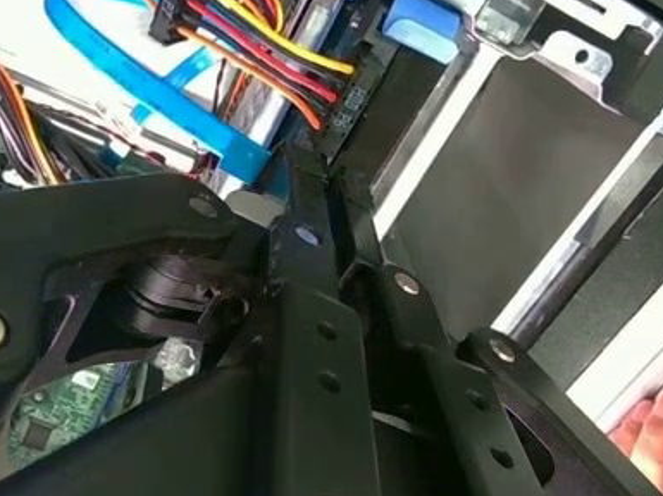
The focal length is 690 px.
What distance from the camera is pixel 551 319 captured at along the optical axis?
18.1 centimetres

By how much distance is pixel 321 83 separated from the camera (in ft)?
0.526

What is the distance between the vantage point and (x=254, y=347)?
92 mm

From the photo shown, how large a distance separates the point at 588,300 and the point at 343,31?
0.090 m

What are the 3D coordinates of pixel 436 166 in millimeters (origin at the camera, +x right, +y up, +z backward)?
(49, 38, -325)

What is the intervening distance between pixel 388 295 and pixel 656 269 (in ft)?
0.288

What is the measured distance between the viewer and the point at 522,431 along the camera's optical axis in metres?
0.113

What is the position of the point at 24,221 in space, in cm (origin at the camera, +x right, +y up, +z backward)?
(-3.9, 0.3, -8.3)

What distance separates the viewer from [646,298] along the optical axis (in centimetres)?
17.8

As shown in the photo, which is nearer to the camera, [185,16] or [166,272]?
[166,272]

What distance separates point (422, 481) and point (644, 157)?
4.43 inches

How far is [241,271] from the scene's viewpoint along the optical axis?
11.1cm

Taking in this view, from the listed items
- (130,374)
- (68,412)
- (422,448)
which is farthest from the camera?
(68,412)

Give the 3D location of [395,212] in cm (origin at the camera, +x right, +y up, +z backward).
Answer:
(1.6, 0.9, -18.2)

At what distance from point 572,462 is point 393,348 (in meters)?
0.031

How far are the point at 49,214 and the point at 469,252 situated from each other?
0.629 ft

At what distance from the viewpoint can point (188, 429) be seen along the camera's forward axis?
74 mm

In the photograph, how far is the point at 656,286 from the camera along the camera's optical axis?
177 mm

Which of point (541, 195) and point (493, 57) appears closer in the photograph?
point (493, 57)

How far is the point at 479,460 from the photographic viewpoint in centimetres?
8.3

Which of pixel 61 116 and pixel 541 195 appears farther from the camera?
pixel 61 116

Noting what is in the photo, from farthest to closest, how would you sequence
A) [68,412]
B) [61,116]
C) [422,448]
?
[68,412] → [61,116] → [422,448]
